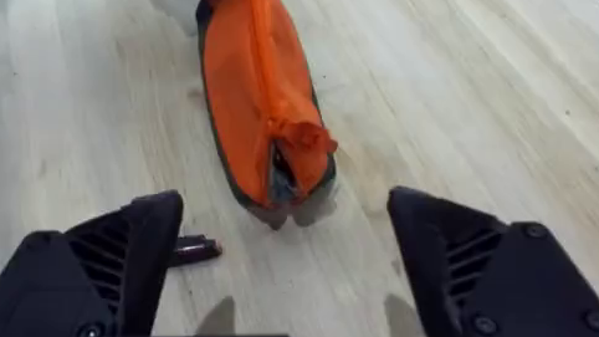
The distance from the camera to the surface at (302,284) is 29.8 cm.
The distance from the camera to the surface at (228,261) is 30.5 cm.
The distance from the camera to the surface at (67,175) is 33.8 cm.
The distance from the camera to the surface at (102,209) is 32.3 cm.
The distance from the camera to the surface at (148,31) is 42.0 cm.
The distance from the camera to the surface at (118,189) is 33.2 cm.
